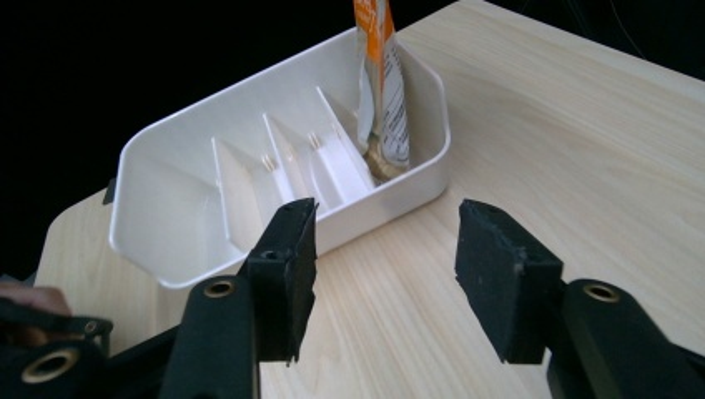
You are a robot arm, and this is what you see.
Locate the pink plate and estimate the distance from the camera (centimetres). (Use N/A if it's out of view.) N/A
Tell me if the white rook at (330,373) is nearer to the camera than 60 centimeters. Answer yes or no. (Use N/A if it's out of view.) N/A
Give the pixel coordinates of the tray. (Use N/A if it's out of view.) (168,241)
